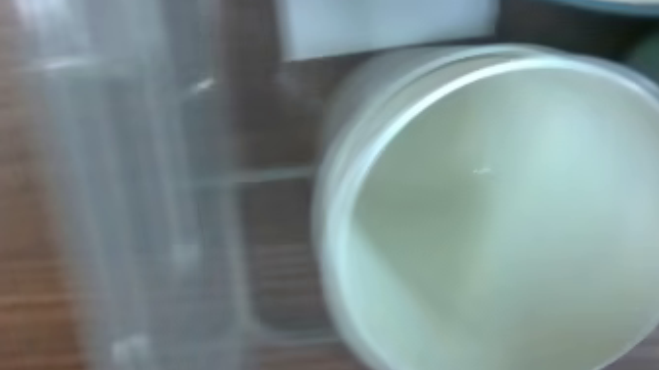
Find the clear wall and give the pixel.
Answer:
(163, 261)

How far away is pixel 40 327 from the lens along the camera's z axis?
25.3cm

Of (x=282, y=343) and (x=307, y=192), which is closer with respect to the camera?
(x=307, y=192)

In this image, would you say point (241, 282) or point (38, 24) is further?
point (241, 282)

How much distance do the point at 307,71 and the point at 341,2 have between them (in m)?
0.03

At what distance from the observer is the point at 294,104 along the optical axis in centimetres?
23.4

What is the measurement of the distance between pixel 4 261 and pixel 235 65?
12.2 centimetres

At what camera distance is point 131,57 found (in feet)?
0.73

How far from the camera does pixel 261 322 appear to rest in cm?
26.2

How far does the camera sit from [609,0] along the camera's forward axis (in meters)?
0.16

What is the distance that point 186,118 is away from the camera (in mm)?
232

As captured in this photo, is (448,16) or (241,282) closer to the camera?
(448,16)

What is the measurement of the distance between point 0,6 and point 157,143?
0.07 meters

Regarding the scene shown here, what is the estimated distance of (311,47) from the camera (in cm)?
22.7

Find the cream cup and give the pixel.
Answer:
(507,222)

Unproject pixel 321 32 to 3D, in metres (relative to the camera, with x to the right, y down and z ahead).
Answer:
(-0.003, -0.053, 0.226)

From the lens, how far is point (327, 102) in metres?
0.23

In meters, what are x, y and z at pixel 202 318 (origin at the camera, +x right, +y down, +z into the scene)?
(-0.053, 0.055, 0.258)

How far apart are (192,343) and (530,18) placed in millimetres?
180
